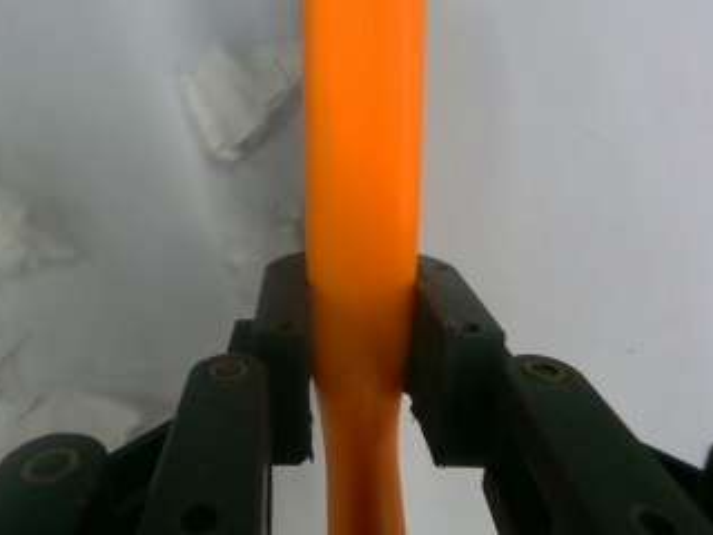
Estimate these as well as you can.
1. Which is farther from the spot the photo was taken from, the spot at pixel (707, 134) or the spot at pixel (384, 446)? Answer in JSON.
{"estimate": "spot at pixel (707, 134)"}
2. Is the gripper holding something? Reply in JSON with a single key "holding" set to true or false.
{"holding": true}
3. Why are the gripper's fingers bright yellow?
They aren't yellow; they're dark, nearly black.
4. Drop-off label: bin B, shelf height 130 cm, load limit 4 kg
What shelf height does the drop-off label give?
130 cm
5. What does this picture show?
A dark two-fingered gripper holds a smooth orange object, like a handle, over a pale surface with some crumpled white pieces on the left.
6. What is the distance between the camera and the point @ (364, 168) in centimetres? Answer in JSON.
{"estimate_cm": 9}
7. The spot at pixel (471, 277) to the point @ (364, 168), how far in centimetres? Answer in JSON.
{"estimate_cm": 9}
